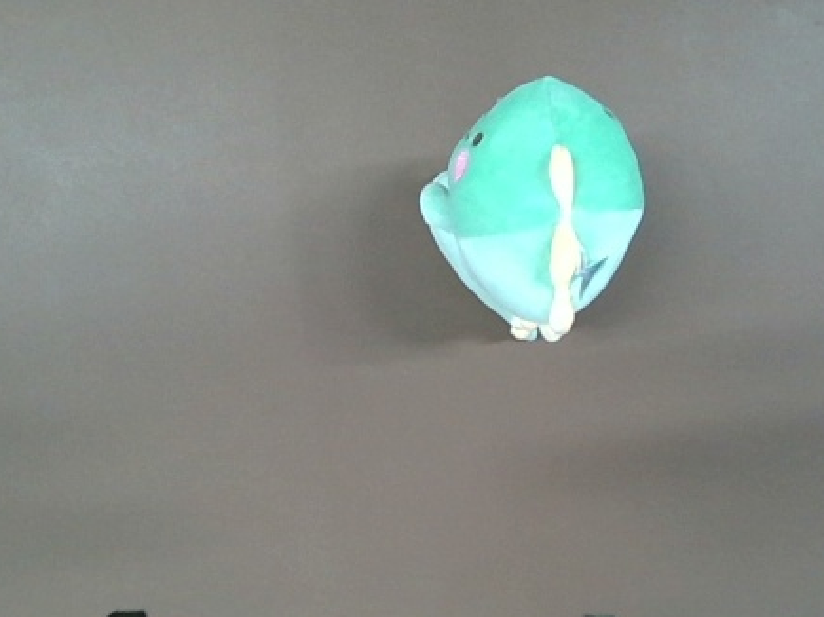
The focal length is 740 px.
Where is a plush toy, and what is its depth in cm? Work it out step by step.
Pixel: (532, 211)
Edges: (465, 135), (614, 270)
Span in pixels = sqrt((614 - 465)**2 + (270 - 135)**2) = 201 px
Actual span ~ 10.7 cm
Distance from the camera = focal length * actual span / span in pixels = 740 * 10.7 / 201 = 39.4 cm
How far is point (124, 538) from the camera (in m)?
0.593
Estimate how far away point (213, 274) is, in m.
0.550
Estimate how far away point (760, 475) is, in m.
0.579
